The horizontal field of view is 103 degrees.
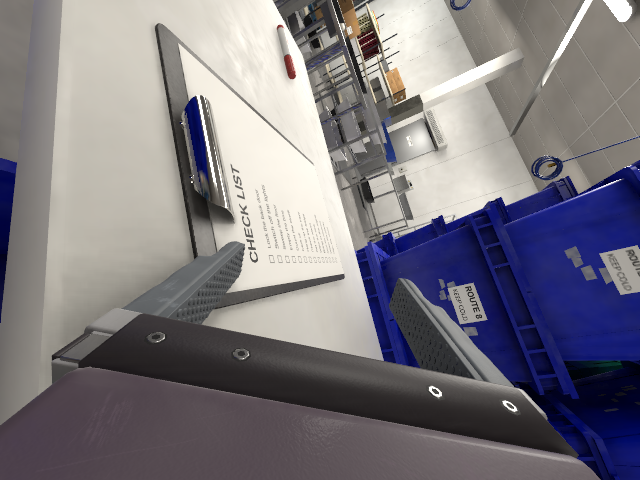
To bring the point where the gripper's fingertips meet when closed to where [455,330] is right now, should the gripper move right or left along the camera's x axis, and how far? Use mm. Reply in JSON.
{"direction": "right", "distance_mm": 66}

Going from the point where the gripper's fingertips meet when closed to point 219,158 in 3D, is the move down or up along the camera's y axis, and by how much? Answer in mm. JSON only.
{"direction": "up", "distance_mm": 88}

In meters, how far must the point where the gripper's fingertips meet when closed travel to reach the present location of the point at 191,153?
0.13

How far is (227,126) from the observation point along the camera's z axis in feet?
0.80

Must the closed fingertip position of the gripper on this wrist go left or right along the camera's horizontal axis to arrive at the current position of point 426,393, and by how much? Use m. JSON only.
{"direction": "right", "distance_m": 0.027}

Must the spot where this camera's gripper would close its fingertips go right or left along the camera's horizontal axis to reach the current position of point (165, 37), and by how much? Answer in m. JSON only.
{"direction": "left", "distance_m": 0.121}

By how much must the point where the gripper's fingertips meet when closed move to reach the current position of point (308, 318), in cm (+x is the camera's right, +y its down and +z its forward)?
(-1.2, 6.2, 10.1)

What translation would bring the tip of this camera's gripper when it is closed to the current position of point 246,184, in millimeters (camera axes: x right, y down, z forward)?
(-69, -79, 59)

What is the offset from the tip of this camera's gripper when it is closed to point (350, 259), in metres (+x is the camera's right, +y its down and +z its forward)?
(0.065, 0.015, 0.358)

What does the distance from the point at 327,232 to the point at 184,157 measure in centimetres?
28.0

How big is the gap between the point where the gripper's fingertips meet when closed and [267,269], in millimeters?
67

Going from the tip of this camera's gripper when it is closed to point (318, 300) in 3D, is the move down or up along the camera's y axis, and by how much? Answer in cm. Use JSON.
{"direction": "down", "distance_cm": 5.1}

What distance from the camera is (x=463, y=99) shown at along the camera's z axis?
662.1cm

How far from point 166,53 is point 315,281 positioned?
0.856ft

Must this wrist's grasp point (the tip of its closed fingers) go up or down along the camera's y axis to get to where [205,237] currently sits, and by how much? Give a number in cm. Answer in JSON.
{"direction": "up", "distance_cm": 2.8}

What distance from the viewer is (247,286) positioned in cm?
19.9

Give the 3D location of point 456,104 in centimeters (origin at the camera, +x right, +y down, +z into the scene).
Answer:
(355.5, -352.9, 666.8)

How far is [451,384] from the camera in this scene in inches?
2.77

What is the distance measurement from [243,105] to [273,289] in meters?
0.21

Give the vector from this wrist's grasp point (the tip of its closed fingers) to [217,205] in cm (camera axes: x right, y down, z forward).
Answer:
(-7.8, -5.2, 1.1)
